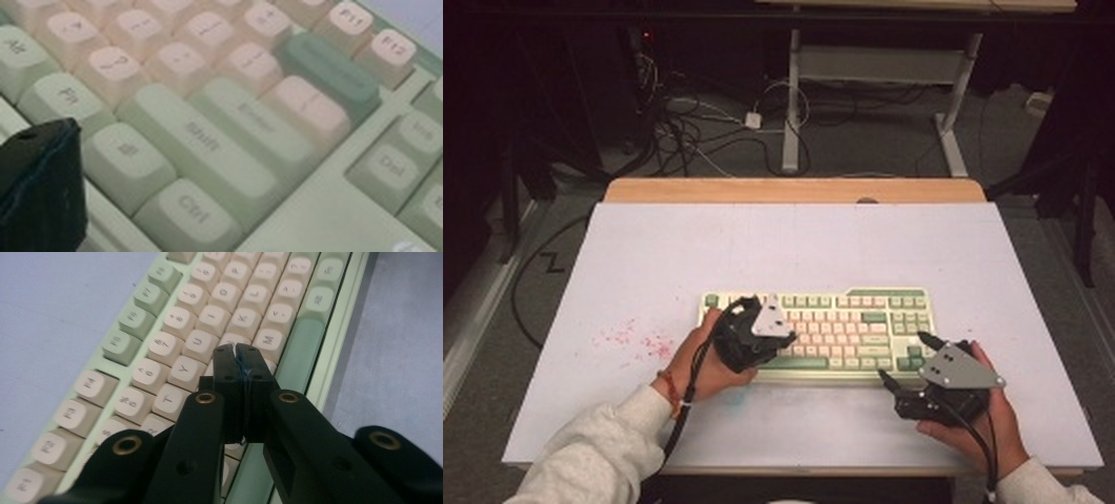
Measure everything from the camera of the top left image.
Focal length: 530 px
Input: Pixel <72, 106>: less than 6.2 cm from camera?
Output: no
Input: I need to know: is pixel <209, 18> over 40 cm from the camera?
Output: no
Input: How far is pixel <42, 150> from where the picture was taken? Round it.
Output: Maybe 8 cm.
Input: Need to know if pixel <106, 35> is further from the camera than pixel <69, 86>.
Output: yes
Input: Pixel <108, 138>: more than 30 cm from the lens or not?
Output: no
